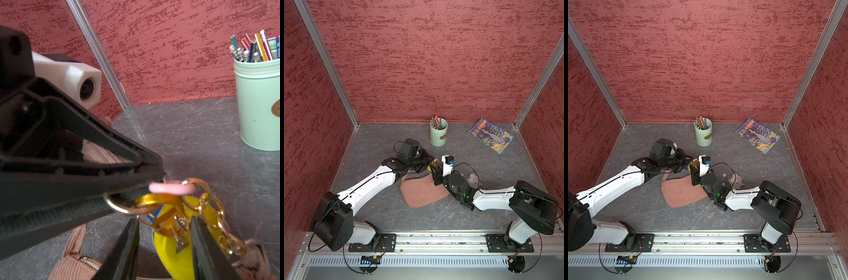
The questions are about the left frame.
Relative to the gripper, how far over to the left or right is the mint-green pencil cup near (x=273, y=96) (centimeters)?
Right 16.4 centimeters
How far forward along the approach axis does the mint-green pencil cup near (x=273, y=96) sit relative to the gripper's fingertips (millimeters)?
174 millimeters
